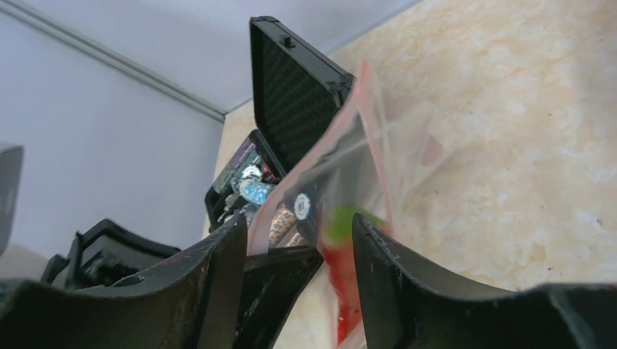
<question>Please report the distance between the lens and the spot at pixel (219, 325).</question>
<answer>roughly 9.7 centimeters</answer>
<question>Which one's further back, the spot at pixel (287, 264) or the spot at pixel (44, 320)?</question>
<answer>the spot at pixel (287, 264)</answer>
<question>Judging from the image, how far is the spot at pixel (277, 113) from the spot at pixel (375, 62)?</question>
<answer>roughly 19.6 centimeters</answer>
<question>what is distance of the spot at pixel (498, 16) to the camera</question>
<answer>roughly 42.2 centimeters</answer>
